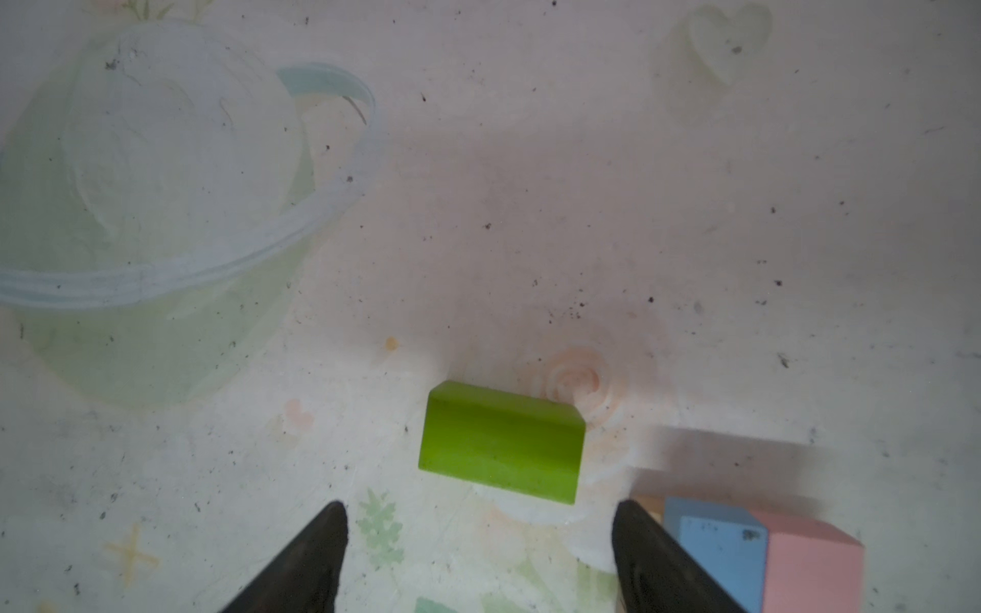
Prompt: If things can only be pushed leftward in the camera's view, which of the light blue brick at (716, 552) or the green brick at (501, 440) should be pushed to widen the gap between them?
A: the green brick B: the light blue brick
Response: A

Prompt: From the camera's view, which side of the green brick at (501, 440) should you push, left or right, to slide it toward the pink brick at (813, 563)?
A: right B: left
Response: B

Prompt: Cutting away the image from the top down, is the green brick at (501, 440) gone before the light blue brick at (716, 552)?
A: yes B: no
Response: A

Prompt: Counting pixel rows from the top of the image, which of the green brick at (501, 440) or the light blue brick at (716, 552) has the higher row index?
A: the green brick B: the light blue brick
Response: B

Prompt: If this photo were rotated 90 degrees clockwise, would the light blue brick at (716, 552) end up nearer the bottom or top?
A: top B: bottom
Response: B

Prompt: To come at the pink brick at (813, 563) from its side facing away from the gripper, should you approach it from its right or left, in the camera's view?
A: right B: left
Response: A

